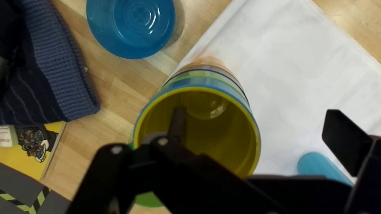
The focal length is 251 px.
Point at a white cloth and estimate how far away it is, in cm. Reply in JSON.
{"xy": [292, 56], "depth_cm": 38.7}
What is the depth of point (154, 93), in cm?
41.7
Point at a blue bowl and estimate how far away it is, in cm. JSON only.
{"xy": [130, 12], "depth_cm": 38.1}
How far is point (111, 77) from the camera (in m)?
0.415
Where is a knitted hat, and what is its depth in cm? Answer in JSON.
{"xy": [60, 53], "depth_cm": 37.0}
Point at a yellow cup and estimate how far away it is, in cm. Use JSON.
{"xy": [214, 142], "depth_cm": 26.0}
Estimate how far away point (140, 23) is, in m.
0.384
